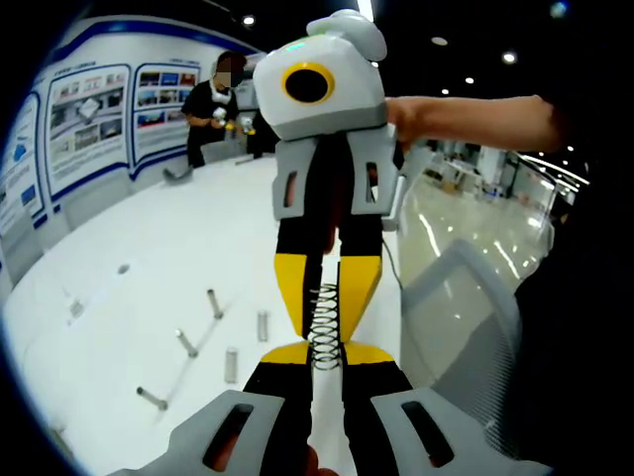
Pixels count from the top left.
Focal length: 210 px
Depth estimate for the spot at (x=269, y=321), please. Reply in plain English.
I'd say 305 mm.

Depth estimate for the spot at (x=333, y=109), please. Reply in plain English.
I'd say 100 mm.

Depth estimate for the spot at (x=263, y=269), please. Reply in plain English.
I'd say 411 mm.

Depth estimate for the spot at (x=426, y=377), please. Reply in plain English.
I'd say 242 mm.

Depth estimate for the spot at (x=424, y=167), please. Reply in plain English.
I'd say 980 mm.

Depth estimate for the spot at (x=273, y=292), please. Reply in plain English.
I'd say 361 mm.

